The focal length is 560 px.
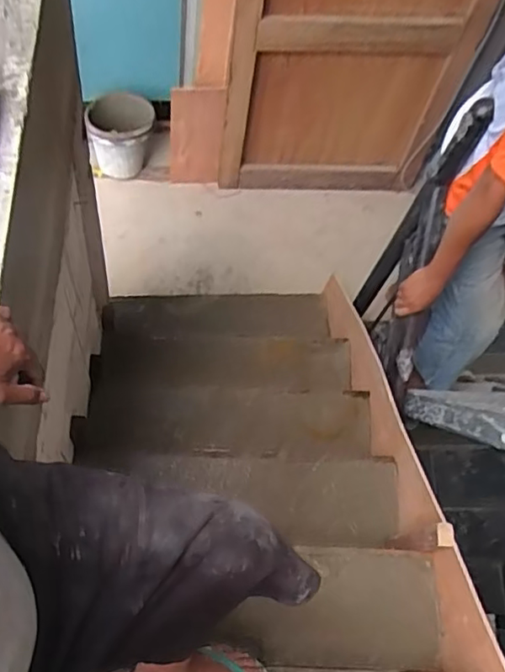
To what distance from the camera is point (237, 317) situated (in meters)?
2.203

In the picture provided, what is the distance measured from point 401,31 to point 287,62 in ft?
1.224

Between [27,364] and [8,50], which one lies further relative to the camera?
[8,50]

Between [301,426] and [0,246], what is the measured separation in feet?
3.591

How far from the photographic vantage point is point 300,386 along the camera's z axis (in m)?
1.847

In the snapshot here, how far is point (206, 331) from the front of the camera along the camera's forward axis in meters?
2.108

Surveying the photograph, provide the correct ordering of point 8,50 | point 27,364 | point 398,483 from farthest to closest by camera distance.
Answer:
1. point 398,483
2. point 8,50
3. point 27,364

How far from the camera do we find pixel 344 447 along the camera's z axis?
1567mm

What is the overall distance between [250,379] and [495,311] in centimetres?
70.7

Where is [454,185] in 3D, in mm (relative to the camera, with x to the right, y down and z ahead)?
(473, -316, 1671)

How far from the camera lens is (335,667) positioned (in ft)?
3.487

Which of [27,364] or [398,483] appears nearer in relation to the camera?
[27,364]

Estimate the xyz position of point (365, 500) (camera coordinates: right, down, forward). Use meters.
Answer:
(0.281, 0.428, 1.414)

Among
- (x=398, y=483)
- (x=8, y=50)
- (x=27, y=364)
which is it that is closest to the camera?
(x=27, y=364)

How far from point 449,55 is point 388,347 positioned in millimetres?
1038

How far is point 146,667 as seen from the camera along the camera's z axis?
29.19 inches

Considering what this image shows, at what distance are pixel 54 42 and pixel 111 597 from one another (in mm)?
784

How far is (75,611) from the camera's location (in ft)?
1.441

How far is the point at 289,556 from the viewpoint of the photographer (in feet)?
1.951

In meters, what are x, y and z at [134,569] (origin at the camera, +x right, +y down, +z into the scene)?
(-0.112, 0.222, 0.482)

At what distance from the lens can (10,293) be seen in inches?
33.86

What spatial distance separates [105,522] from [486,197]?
4.191 ft
